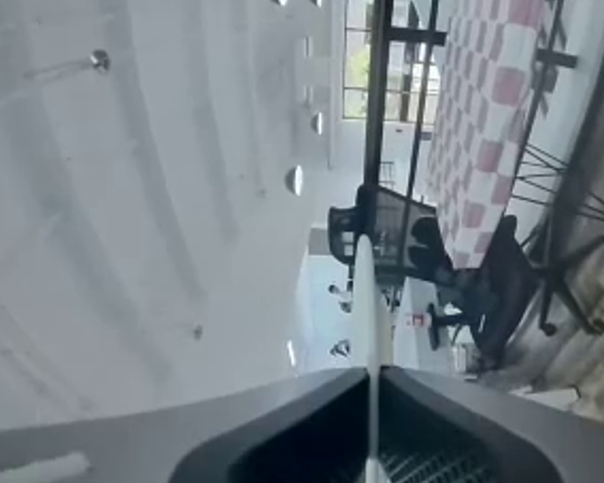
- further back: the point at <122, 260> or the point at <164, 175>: the point at <164, 175>
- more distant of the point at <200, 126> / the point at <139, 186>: the point at <200, 126>
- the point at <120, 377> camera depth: 3.53 m
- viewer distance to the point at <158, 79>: 3.89 m
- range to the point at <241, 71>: 5.15 m
